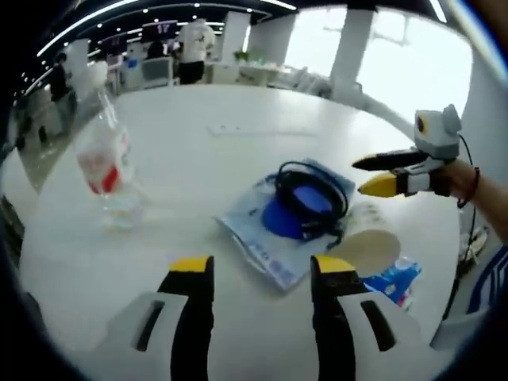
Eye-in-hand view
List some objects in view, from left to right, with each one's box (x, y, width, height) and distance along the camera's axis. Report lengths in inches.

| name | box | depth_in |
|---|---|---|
| blue and white plastic packet | [217, 159, 139, 132] | 6.4 |
| green potted plant | [233, 50, 16, 13] | 101.2 |
| blue round object | [261, 186, 71, 54] | 7.5 |
| black coiled cable | [275, 161, 73, 80] | 7.0 |
| white paper cup | [328, 202, 73, 75] | 5.2 |

